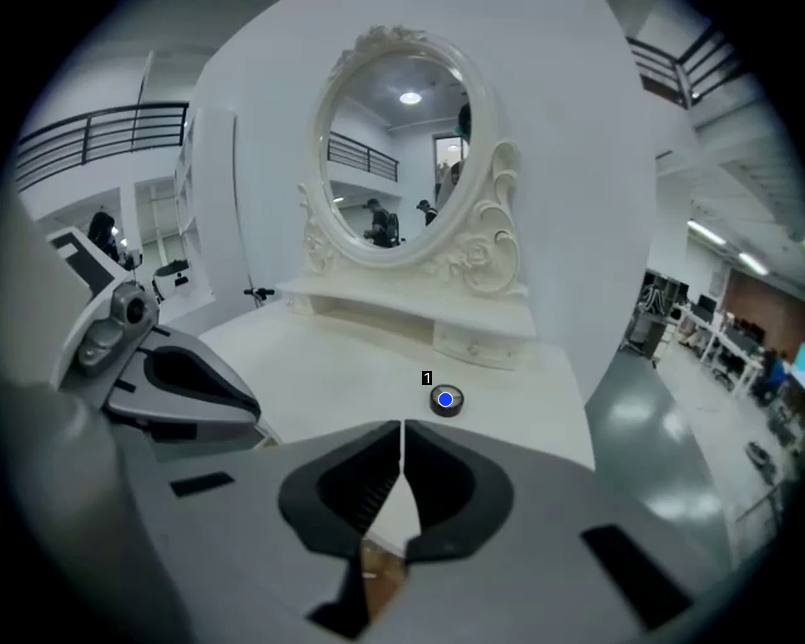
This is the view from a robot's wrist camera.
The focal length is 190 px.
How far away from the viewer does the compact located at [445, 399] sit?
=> Maybe 25.2 cm.
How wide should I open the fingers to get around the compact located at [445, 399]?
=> Approximately 4.6 cm.
